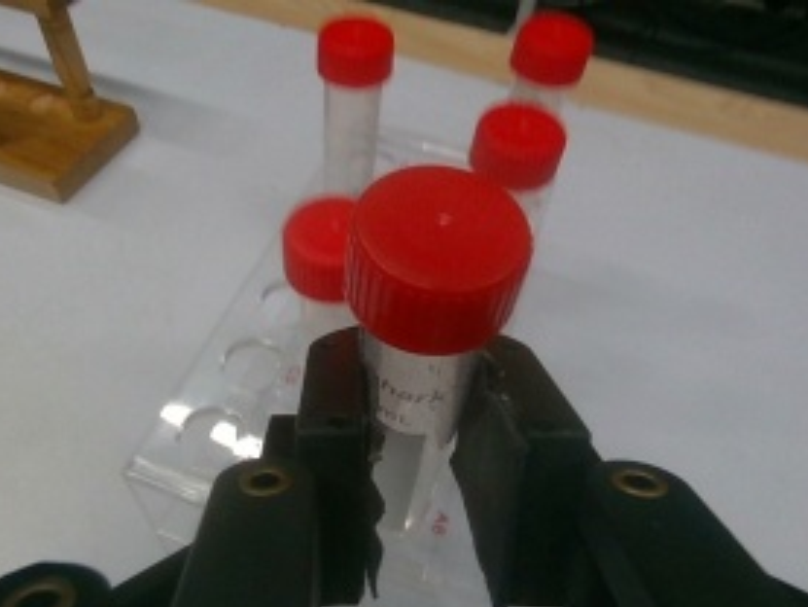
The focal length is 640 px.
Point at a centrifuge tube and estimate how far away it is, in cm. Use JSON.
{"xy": [552, 48], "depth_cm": 16.9}
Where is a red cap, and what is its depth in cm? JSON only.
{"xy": [441, 240], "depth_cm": 5.7}
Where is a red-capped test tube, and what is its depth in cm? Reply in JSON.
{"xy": [354, 36], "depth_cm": 16.7}
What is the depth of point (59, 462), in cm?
22.9
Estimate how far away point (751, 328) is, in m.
0.279
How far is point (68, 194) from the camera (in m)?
0.311
